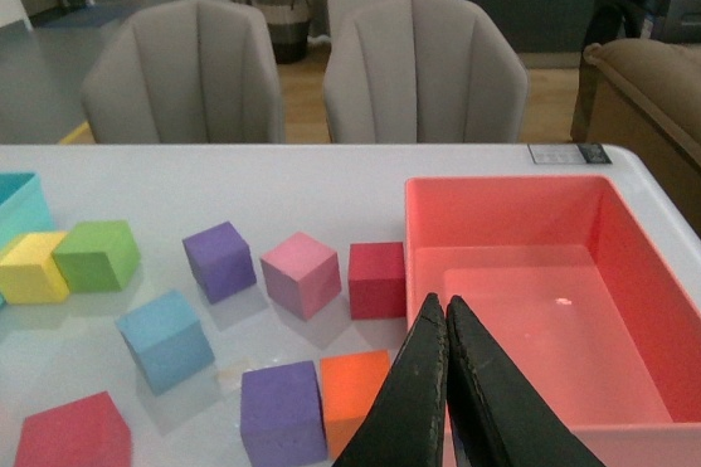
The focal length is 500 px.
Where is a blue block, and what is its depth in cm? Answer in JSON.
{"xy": [169, 345], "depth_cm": 46.3}
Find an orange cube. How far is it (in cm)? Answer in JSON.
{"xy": [354, 376], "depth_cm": 41.6}
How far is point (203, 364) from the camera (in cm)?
50.2
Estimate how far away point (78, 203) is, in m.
0.76
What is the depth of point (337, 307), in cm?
57.5
